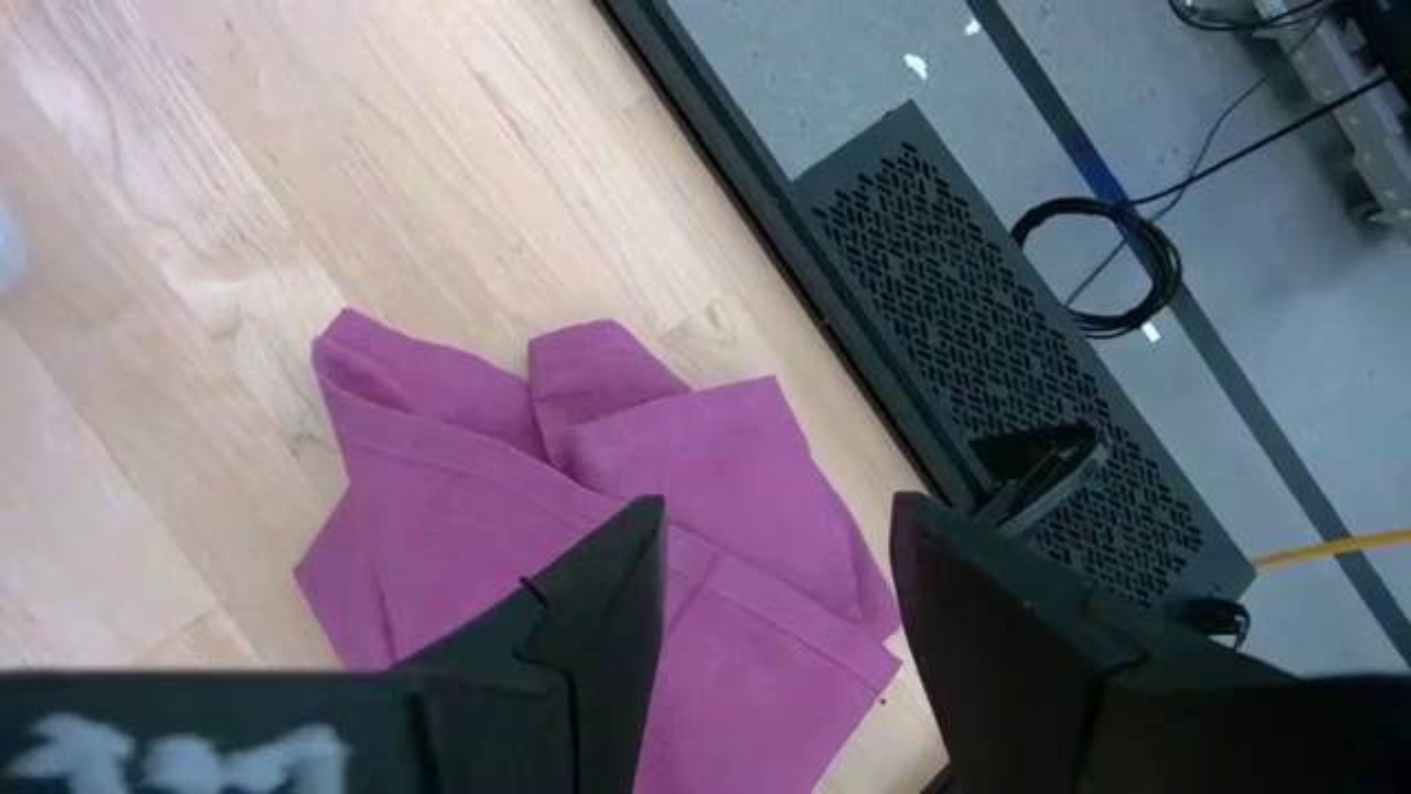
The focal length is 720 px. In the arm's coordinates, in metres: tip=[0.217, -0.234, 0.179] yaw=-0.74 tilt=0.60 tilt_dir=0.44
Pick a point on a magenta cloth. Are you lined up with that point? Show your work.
Magenta cloth: pixel (497, 459)
Where the gripper would land if lowered vertically: (620, 532)
Error right in the picture: about -0.047 m
Error up in the picture: about 0.023 m
Picture right, in the arm's axes = (cos(yaw), sin(yaw)) = (cos(-0.74), sin(-0.74)) = (0.738, -0.674)
Picture up, in the arm's axes = (-sin(yaw), cos(yaw)) = (0.674, 0.738)
Move = error right * picture right + error up * picture up = -0.047 * (0.738, -0.674) + 0.023 * (0.674, 0.738) = (-0.019, 0.049) m
Target = tip + move = (0.217, -0.234) + (-0.019, 0.049) = (0.198, -0.185) m
Distance to move = sqrt((-0.019)^2 + 0.049^2) = 0.053 m
Lined up (within 0.02 m)? 0.053 >= 0.02, so no
